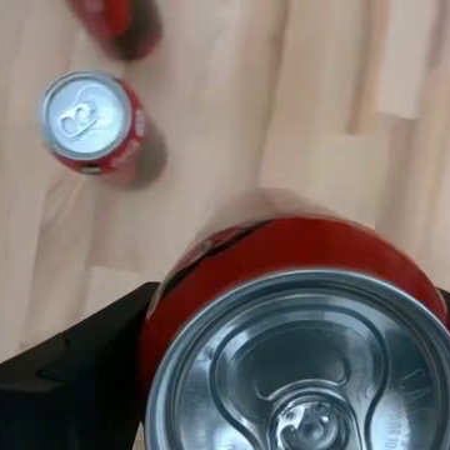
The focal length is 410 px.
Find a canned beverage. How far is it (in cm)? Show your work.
Location: (300, 356)
Opposite edges: (143, 328), (448, 328)
Apparent size = 448 - 143 = 305 px
Physical size: about 5.8 cm
Depth = focal length * physical size / apparent size = 410 * 5.8 / 305 = 7.8 cm
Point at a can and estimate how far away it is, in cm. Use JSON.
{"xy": [123, 24], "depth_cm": 30.2}
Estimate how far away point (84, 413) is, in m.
0.07
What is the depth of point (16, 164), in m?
0.36
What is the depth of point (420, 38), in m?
0.38
